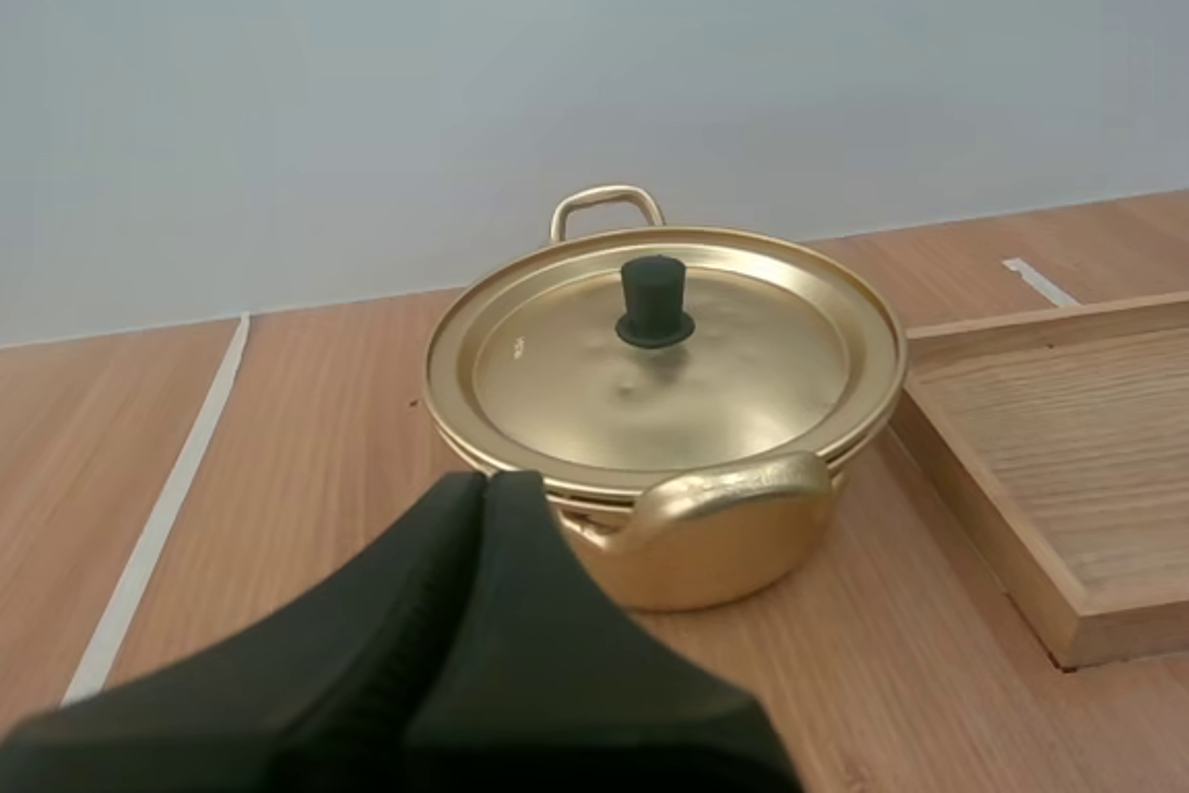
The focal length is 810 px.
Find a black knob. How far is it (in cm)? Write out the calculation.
Pixel: (653, 300)
Edge pixels: (654, 255), (654, 347)
Size in the image = 347 − 255 = 92 px
Real size ≈ 3.2 cm
Depth = focal length × real size / size in the image = 810 × 3.2 / 92 = 28.2 cm
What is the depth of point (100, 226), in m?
0.459
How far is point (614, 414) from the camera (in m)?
0.258
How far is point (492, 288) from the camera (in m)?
0.335
